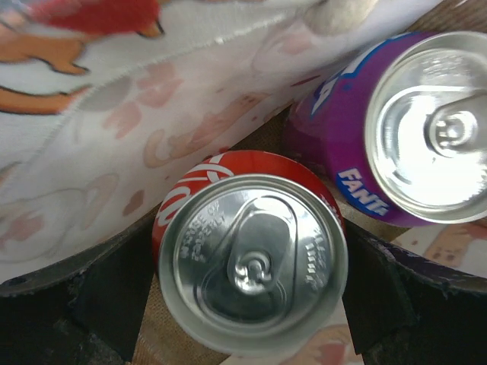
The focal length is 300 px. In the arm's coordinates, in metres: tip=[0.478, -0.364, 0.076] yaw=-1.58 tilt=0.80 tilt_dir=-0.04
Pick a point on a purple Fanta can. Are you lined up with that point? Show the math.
Purple Fanta can: at (393, 127)
Going straight down, the gripper lands at: (243, 220)
Offset right in the image ≈ 0.043 m
Offset up in the image ≈ 0.039 m
Image right, in the arm's axes = (cos(yaw), sin(yaw)) = (cos(-1.58), sin(-1.58)) = (-0.009, -1.000)
Image up, in the arm's axes = (-sin(yaw), cos(yaw)) = (1.000, -0.009)
Move = offset right * image right + offset up * image up = 0.043 * (-0.009, -1.000) + 0.039 * (1.000, -0.009) = (0.039, -0.043) m
Goal = tip + move = (0.478, -0.364) + (0.039, -0.043) = (0.517, -0.407) m
Distance to move = sqrt(0.039^2 + (-0.043)^2) = 0.058 m
Lined up (within 0.02 m)? 0.058 >= 0.02, so no
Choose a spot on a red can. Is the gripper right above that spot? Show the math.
Red can: at (229, 163)
Going straight down, the gripper lands at: (243, 220)
Offset right in the image ≈ -0.005 m
Offset up in the image ≈ 0.029 m
Image right, in the arm's axes = (cos(yaw), sin(yaw)) = (cos(-1.58), sin(-1.58)) = (-0.009, -1.000)
Image up, in the arm's axes = (-sin(yaw), cos(yaw)) = (1.000, -0.009)
Move = offset right * image right + offset up * image up = -0.005 * (-0.009, -1.000) + 0.029 * (1.000, -0.009) = (0.029, 0.005) m
Goal = tip + move = (0.478, -0.364) + (0.029, 0.005) = (0.507, -0.359) m
Distance to move = sqrt(0.029^2 + 0.005^2) = 0.029 m
Lined up (within 0.02 m)? 0.029 >= 0.02, so no
